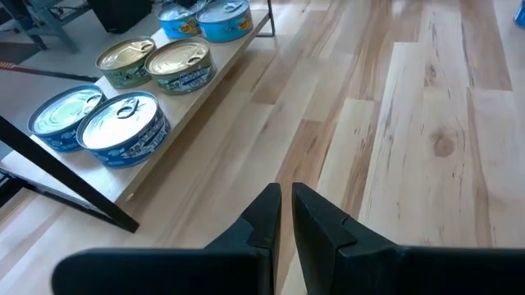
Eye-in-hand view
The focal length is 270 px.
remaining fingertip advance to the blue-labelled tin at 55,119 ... 19 cm
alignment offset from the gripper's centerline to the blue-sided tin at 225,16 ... 7 cm to the left, 11 cm up
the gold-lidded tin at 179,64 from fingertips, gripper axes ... 12 cm to the left, 4 cm up, 25 cm forward
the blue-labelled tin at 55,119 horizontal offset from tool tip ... 25 cm to the left
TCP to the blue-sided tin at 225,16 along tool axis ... 34 cm
